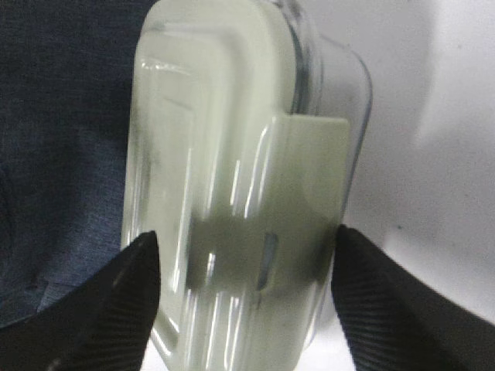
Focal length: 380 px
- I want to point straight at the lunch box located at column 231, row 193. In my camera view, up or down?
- up
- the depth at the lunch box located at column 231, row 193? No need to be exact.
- 11 centimeters
